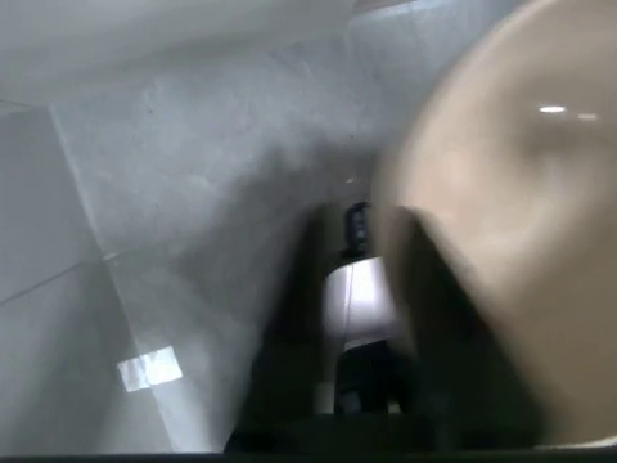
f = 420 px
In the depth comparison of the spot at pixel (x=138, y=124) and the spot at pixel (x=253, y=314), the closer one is the spot at pixel (x=138, y=124).
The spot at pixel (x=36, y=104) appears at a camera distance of 55cm.
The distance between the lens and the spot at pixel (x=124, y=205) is 64cm.
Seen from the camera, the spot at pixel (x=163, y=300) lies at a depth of 68cm.
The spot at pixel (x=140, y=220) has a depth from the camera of 65cm.
